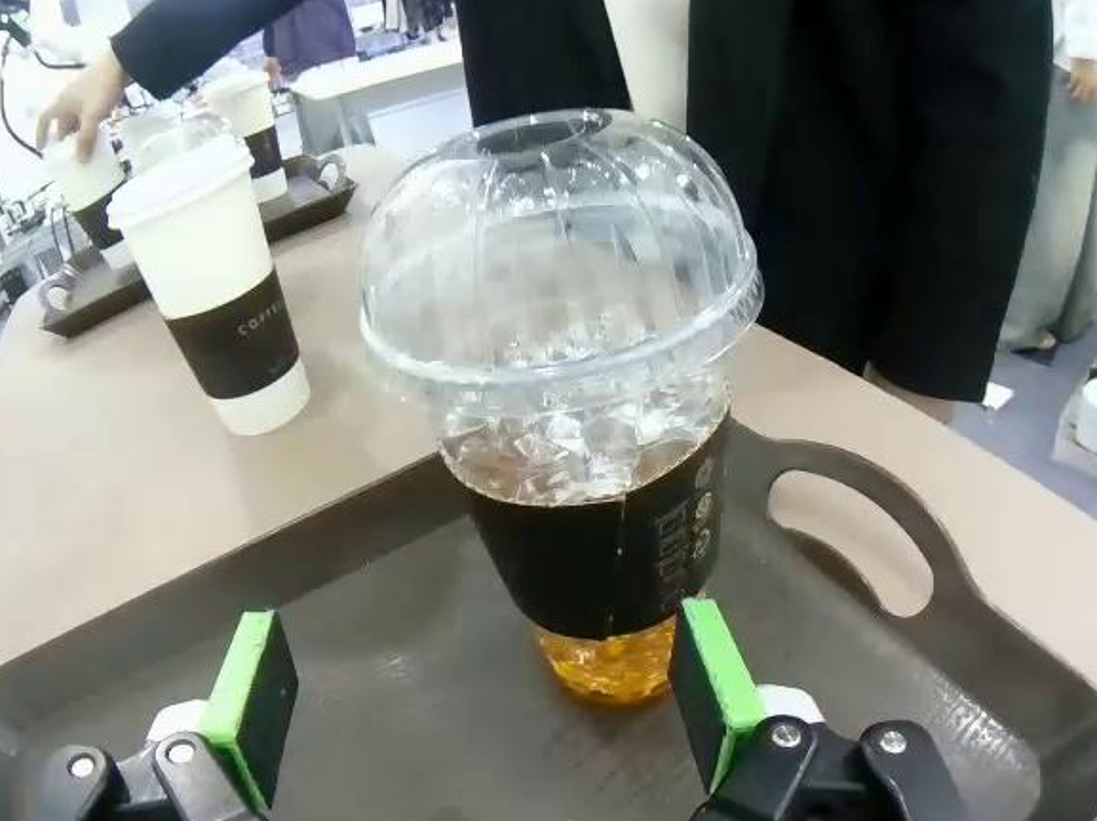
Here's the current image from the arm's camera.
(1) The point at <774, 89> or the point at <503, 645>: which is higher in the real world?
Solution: point at <774, 89>
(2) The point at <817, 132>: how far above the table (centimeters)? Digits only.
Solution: 10.1
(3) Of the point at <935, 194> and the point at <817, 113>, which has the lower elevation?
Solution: point at <935, 194>
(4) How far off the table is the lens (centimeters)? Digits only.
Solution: 22.0
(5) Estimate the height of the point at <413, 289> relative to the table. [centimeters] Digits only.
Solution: 16.4
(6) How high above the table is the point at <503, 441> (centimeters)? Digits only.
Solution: 13.1
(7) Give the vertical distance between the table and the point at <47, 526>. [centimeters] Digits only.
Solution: 0.0
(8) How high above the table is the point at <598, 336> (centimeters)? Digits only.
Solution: 15.4
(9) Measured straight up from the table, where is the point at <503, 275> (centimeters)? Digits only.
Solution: 16.6
